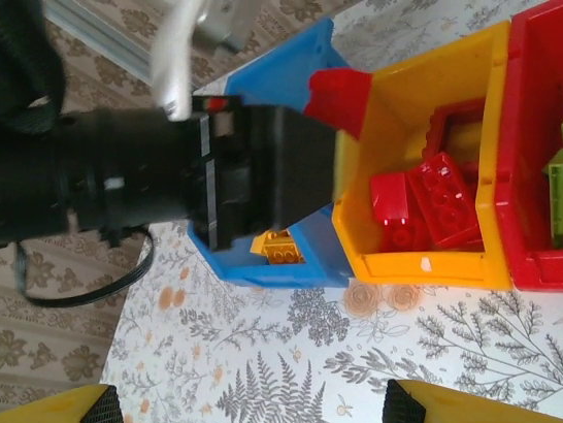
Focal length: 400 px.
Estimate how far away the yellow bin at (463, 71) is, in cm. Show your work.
Real size ≈ 18.0 cm
Opposite edges: (421, 55), (422, 282)
Apparent size = √((422 − 421)² + (282 − 55)²) = 227 px
Distance = focal length × real size / apparent size = 400 × 18.0 / 227 = 31.7 cm
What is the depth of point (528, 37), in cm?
26.1
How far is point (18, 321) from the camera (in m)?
0.694
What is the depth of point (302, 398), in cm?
38.8
